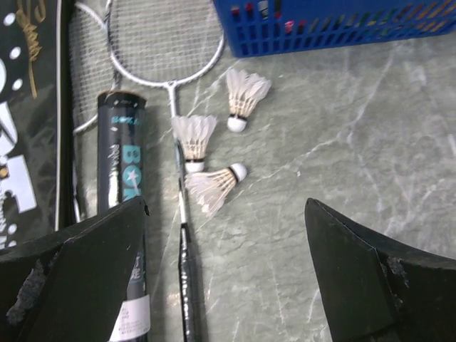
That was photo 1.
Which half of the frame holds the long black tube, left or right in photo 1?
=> Left.
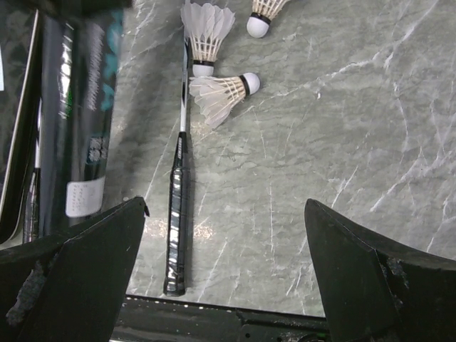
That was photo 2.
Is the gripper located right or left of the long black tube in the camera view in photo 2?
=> Right.
